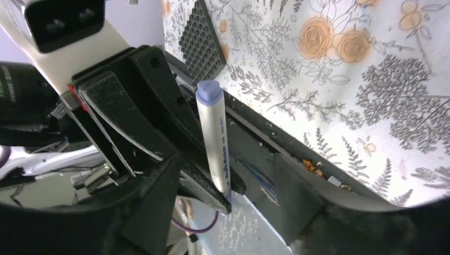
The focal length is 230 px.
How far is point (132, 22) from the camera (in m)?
0.625
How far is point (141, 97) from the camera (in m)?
0.166
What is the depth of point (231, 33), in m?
0.345
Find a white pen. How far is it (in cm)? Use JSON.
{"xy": [210, 92], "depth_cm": 10.2}
